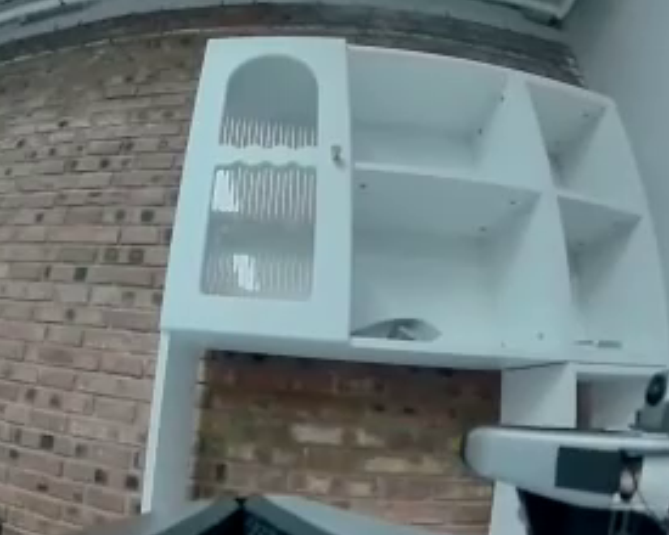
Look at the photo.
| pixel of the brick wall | (3,288) |
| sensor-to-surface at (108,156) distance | 36.9 inches |
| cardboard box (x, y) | Not visible |
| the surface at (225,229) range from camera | 23.3 inches |
